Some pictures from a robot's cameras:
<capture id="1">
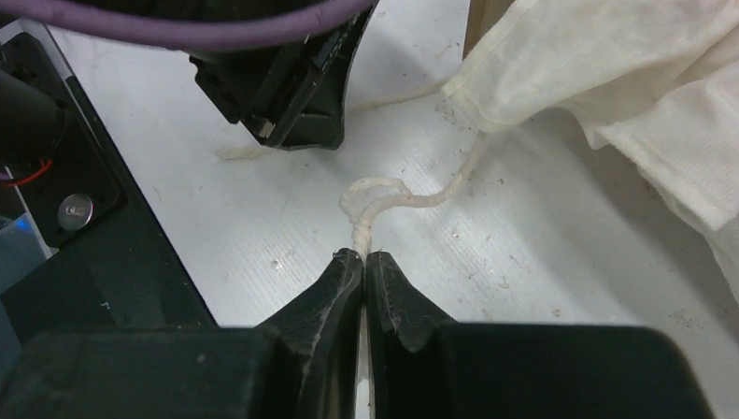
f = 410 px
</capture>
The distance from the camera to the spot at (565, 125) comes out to 29 centimetres.
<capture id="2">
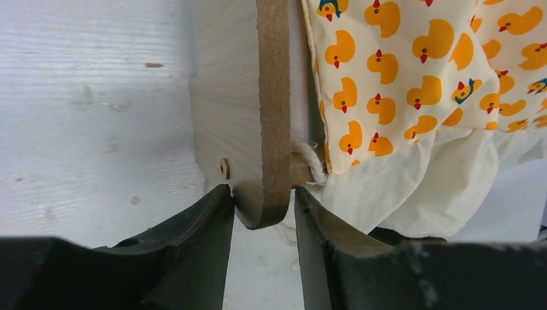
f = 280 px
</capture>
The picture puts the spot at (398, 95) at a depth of 21 centimetres.
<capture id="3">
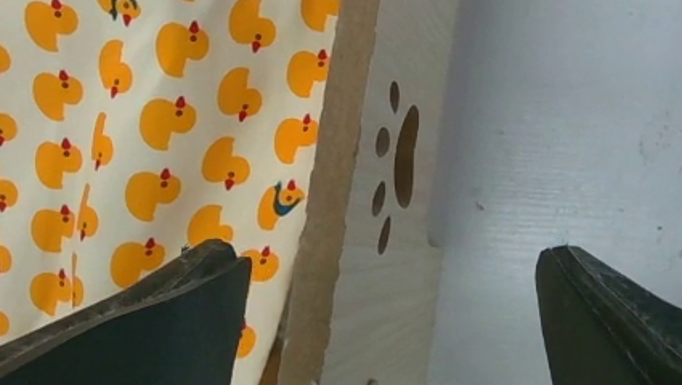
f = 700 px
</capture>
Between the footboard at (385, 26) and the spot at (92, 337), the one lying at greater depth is the footboard at (385, 26).
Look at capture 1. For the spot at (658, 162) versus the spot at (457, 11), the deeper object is the spot at (457, 11).
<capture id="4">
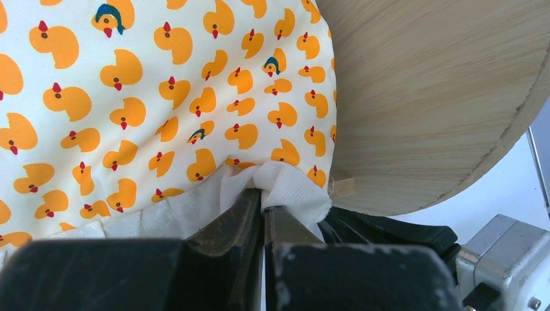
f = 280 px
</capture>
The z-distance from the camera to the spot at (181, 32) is 12 centimetres.
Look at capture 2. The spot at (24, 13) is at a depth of 18 centimetres.
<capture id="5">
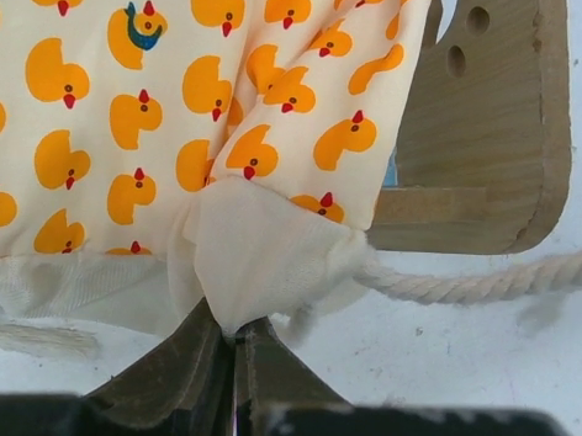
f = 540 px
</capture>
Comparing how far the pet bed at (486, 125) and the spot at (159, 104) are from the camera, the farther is the pet bed at (486, 125).
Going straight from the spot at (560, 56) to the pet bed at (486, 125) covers 3 centimetres.
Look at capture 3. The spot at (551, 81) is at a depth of 32 centimetres.
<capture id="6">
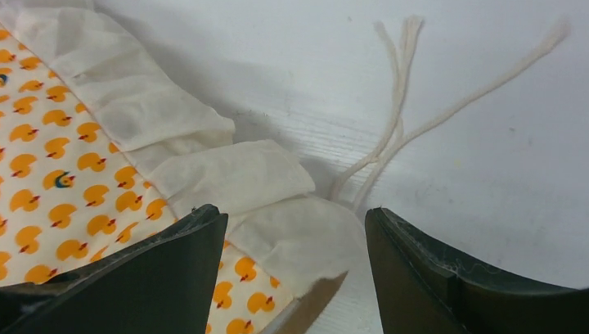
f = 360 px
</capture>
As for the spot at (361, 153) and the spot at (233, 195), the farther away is the spot at (361, 153).
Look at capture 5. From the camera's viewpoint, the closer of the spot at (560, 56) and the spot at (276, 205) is the spot at (276, 205).
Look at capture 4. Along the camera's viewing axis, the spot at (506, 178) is 44 centimetres out.
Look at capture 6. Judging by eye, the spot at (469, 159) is 31 centimetres from the camera.
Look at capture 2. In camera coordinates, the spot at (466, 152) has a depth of 25 centimetres.
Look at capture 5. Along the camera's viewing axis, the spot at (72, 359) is 26 centimetres out.
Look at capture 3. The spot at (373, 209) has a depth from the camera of 21 centimetres.
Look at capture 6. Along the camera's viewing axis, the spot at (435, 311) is 7 centimetres out.
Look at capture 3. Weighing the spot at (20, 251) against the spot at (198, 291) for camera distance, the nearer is the spot at (198, 291).
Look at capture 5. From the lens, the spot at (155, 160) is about 15 centimetres away.
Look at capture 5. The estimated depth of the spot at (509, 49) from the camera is 19 centimetres.
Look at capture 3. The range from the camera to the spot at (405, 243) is 26 centimetres.
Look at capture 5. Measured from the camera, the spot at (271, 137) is 13 centimetres away.
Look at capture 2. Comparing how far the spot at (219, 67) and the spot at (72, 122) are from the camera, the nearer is the spot at (219, 67).
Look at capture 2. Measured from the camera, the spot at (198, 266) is 8 centimetres away.
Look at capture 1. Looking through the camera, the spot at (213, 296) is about 29 centimetres away.
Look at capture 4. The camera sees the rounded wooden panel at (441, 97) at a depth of 14 centimetres.
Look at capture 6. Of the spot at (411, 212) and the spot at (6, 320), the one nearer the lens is the spot at (6, 320).
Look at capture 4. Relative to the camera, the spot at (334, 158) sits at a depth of 23 centimetres.
